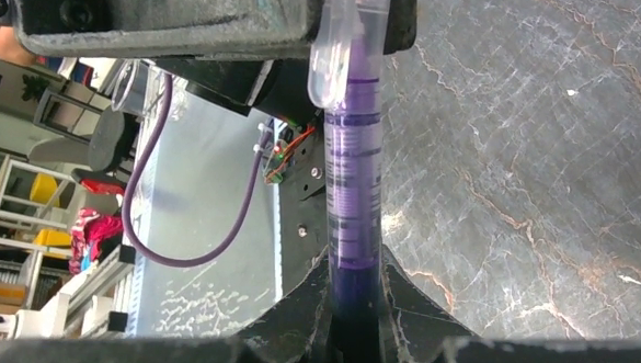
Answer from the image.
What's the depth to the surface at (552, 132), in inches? 10.4 in
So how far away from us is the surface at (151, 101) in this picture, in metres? 0.986 m
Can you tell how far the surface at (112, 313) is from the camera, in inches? 27.7 in
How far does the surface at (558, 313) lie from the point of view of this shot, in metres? 0.230 m
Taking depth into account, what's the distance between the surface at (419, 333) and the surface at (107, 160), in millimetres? 2306 mm
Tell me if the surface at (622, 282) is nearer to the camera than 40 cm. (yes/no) yes
